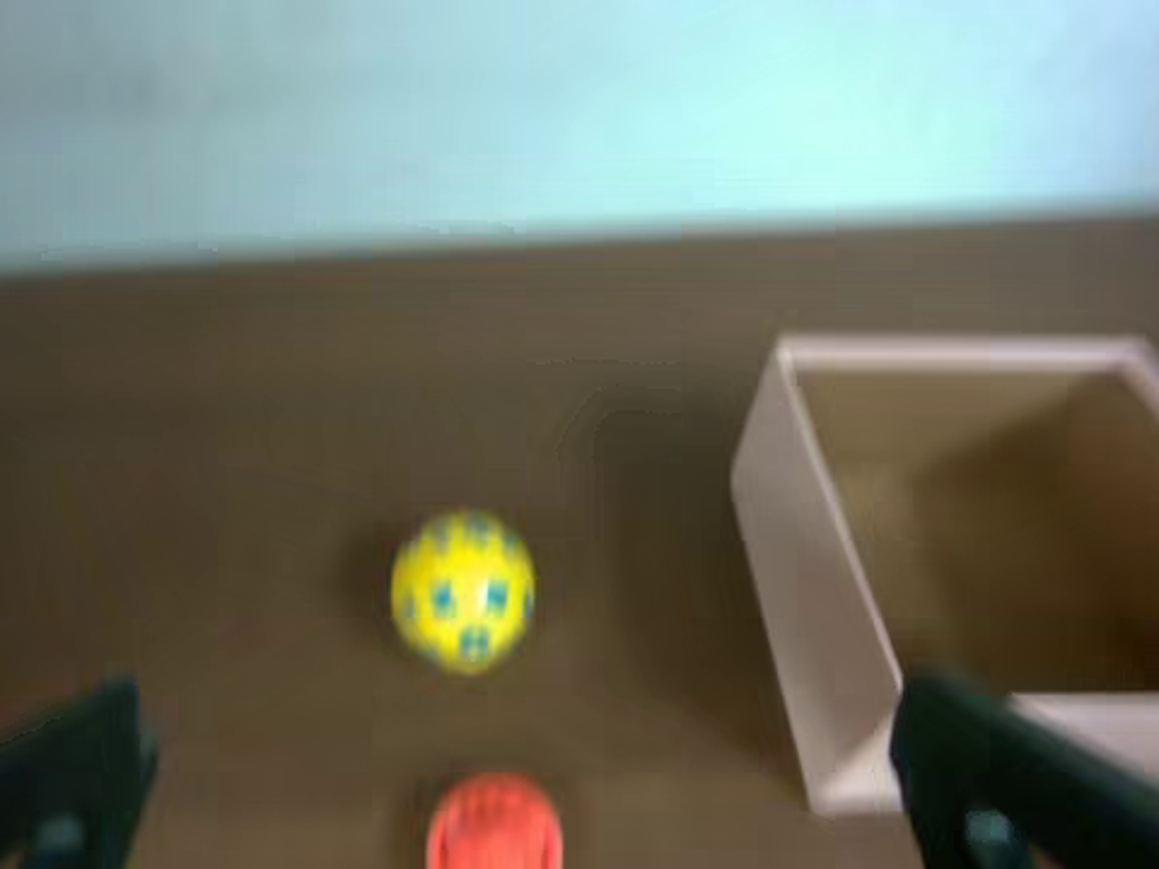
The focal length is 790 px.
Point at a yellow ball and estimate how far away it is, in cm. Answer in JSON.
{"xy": [464, 582], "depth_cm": 33.5}
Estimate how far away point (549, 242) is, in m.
0.61
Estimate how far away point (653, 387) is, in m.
0.51
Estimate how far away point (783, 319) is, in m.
0.55
